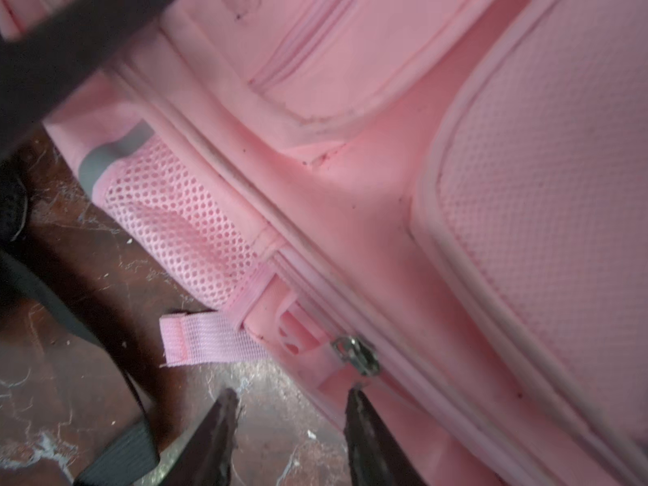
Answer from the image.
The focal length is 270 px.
Q: please estimate depth for the pink backpack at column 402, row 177
A: 8.8 cm.
Q: please estimate depth for the short pink webbing strap at column 205, row 336
A: 14.8 cm.
Q: Is the short pink webbing strap at column 205, row 336 positioned to the left or right of the gripper in this frame?
A: Left.
Q: Measure the sideways offset of the pink backpack from the jaws.
A: 3.5 cm right.
